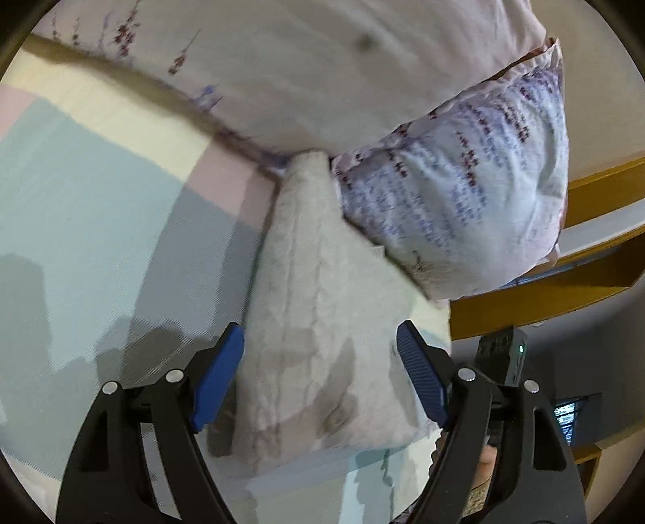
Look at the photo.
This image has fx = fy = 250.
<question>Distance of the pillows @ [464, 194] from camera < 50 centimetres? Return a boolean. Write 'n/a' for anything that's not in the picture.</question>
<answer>true</answer>
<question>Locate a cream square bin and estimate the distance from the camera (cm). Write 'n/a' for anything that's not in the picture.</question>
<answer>n/a</answer>
